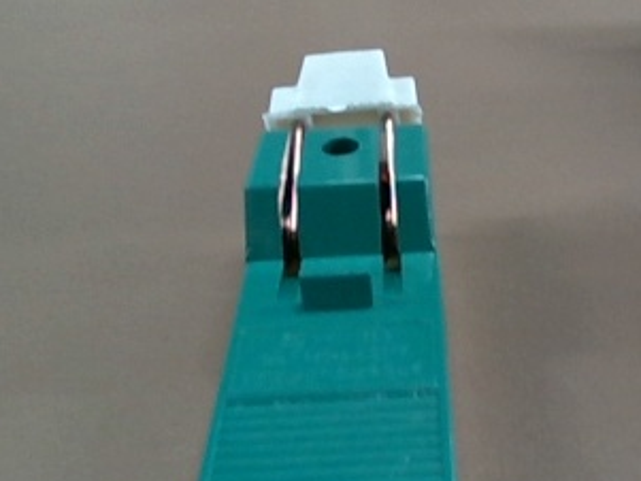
Prompt: Measure how far the load switch @ (333, 371) and pixel (448, 469) are from each other.
(A) 30 mm
(B) 60 mm
(C) 120 mm
(D) 15 mm
Response: A

Prompt: Depth of pixel (75, 328) from the viewer?
(A) 220 mm
(B) 369 mm
Response: A

Prompt: What's the spatial distance between pixel (75, 328) and pixel (507, 335)?
(A) 75 mm
(B) 109 mm
Response: B

Prompt: I'm checking: pixel (209, 184) further than 200 mm from the camera?
(A) No
(B) Yes
Response: B

Prompt: Camera distance of pixel (299, 337)?
(A) 114 mm
(B) 160 mm
Response: B

Prompt: Could you check which is nearer to the camera, pixel (448, 469) or the load switch @ (333, 371)?
(A) pixel (448, 469)
(B) the load switch @ (333, 371)
Response: A

Prompt: Is pixel (490, 377) nearer than 100 mm to the camera or not?
(A) No
(B) Yes
Response: A

Prompt: How far off is pixel (218, 462) from whoever took this picture?
(A) 67 mm
(B) 96 mm
(C) 138 mm
Response: C

